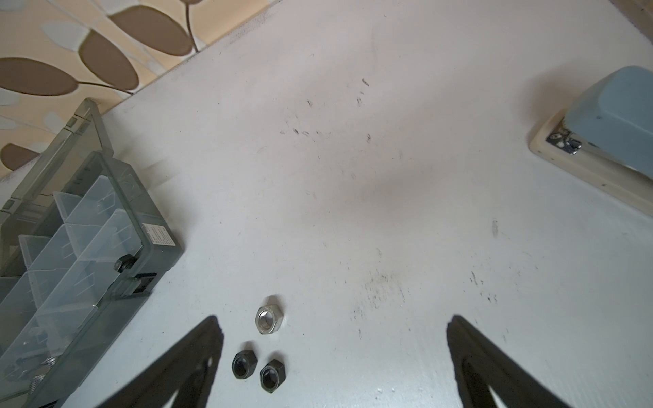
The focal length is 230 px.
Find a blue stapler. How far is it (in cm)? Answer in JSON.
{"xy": [595, 139], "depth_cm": 15.1}
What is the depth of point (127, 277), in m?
0.251
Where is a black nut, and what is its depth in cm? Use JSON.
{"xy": [243, 364], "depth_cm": 23.2}
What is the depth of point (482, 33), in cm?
23.8
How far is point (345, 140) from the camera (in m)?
0.258
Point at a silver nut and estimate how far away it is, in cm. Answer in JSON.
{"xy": [268, 319], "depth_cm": 23.8}
